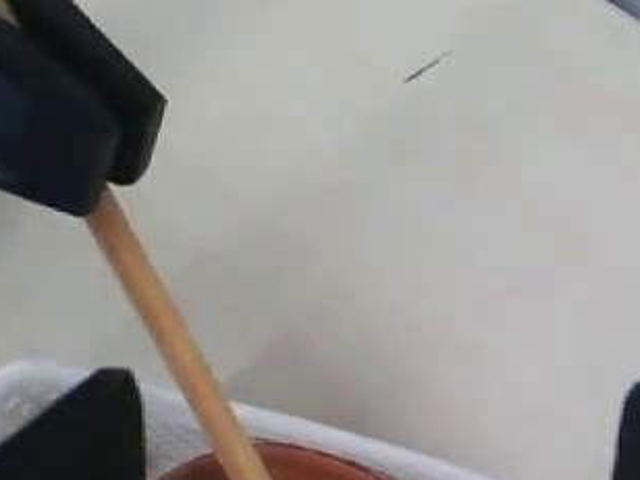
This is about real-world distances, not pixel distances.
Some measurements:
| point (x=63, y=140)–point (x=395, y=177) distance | 25.7 centimeters |
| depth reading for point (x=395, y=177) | 42.6 centimeters |
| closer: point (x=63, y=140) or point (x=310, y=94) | point (x=63, y=140) |
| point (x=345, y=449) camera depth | 30.6 centimeters |
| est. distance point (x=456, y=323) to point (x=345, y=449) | 10.3 centimeters |
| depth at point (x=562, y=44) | 43.2 centimeters |
